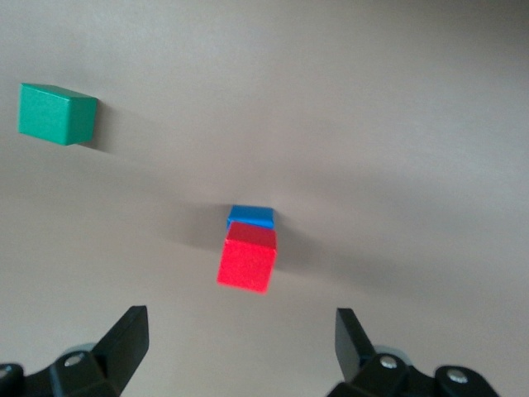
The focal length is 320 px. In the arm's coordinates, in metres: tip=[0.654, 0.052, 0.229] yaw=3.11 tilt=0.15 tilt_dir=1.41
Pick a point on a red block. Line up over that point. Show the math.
Red block: pixel (250, 246)
Where the gripper would land: (259, 199)
Gap right in the picture ≈ -0.004 m
Gap up in the picture ≈ -0.021 m
Picture right, in the arm's axes = (cos(yaw), sin(yaw)) = (cos(3.11), sin(3.11)) = (-1.000, 0.032)
Picture up, in the arm's axes = (-sin(yaw), cos(yaw)) = (-0.032, -1.000)
Move = gap right × picture right + gap up × picture up = -0.004 × (-1.000, 0.032) + (-0.021) × (-0.032, -1.000) = (0.005, 0.021) m
Goal = tip + move = (0.654, 0.052) + (0.005, 0.021) = (0.659, 0.073) m
Distance to move = √(0.005² + 0.021²) = 0.022 m
Already lined up (within 0.02 m)? 0.022 ≥ 0.02, so no
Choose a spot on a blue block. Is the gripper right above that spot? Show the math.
Blue block: pixel (245, 214)
Where the gripper would land: (259, 199)
Gap right in the picture ≈ -0.015 m
Gap up in the picture ≈ -0.009 m
Picture right, in the arm's axes = (cos(yaw), sin(yaw)) = (cos(3.11), sin(3.11)) = (-1.000, 0.032)
Picture up, in the arm's axes = (-sin(yaw), cos(yaw)) = (-0.032, -1.000)
Move = gap right × picture right + gap up × picture up = -0.015 × (-1.000, 0.032) + (-0.009) × (-0.032, -1.000) = (0.015, 0.009) m
Goal = tip + move = (0.654, 0.052) + (0.015, 0.009) = (0.669, 0.061) m
Distance to move = √(0.015² + 0.009²) = 0.017 m
Lined up (within 0.02 m)? 0.017 < 0.02, so yes
